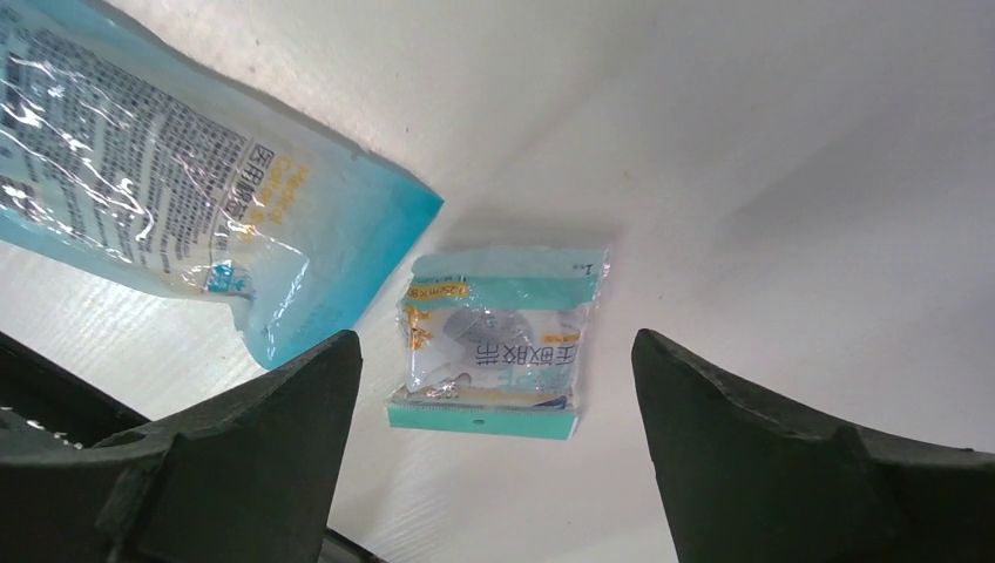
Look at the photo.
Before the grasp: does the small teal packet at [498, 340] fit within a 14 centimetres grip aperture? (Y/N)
Y
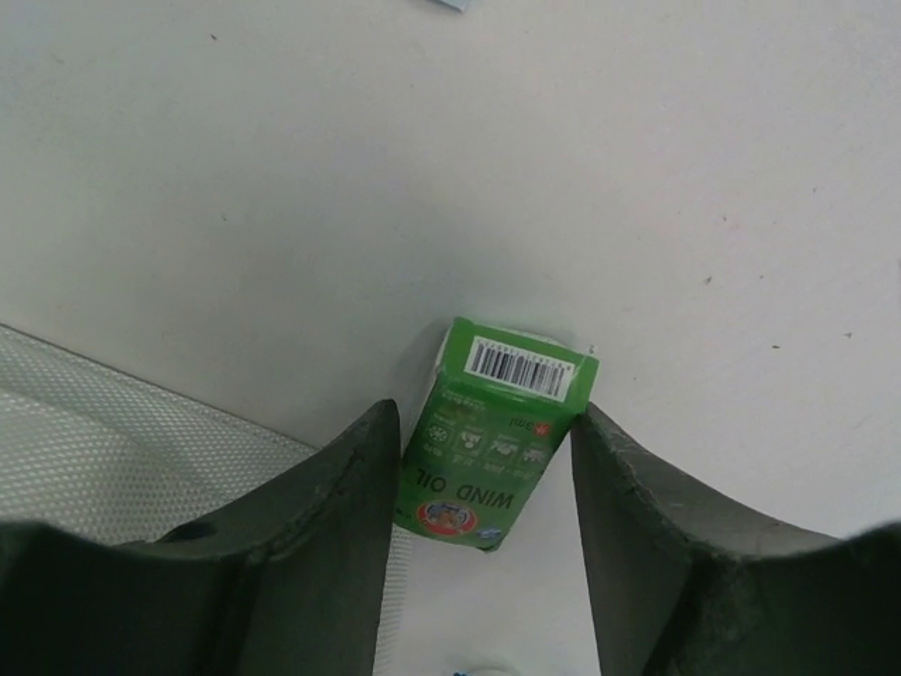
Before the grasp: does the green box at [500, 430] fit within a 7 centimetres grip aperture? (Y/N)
Y
